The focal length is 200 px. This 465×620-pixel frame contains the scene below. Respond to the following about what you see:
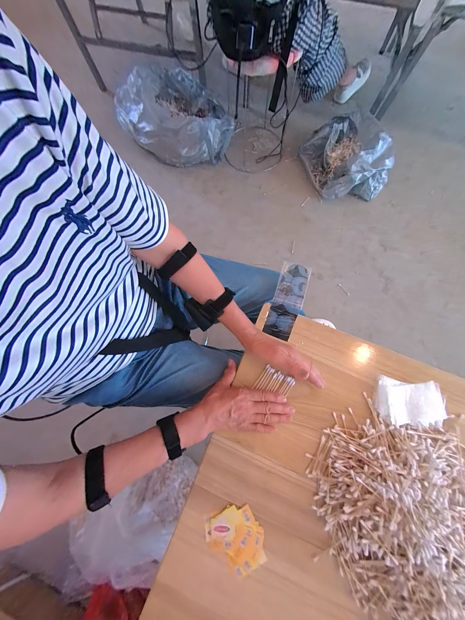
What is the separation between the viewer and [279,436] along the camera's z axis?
391 millimetres

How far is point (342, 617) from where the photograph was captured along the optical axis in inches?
12.90

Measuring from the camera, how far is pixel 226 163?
44.65 inches

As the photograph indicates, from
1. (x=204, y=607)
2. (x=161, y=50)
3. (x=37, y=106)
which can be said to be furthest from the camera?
(x=161, y=50)

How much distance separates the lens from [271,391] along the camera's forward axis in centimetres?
40.5

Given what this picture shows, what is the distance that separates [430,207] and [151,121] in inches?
60.83

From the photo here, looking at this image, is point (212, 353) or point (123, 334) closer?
point (123, 334)

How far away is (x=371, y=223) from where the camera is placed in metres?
1.07

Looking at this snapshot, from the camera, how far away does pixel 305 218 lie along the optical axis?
1.09 meters

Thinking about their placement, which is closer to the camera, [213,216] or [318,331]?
[318,331]

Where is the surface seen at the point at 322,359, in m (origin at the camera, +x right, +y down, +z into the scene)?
(0.192, 0.106, 0.422)

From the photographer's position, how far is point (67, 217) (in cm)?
18.3

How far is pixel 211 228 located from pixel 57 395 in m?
1.01

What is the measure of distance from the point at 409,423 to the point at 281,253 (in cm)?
83.8

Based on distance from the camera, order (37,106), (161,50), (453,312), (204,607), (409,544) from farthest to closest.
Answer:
(161,50) > (453,312) > (204,607) > (409,544) > (37,106)

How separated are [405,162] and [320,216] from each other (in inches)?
25.11

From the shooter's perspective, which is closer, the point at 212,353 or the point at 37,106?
the point at 37,106

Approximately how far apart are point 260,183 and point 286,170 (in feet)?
0.58

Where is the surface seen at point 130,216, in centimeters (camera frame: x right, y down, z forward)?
(-12.2, -11.1, 23.6)

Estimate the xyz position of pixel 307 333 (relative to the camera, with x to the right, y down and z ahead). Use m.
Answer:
(0.164, 0.052, 0.434)

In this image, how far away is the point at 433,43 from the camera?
3.665ft

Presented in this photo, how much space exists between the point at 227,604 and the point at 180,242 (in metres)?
0.61

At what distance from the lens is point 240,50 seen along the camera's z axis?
2.204ft
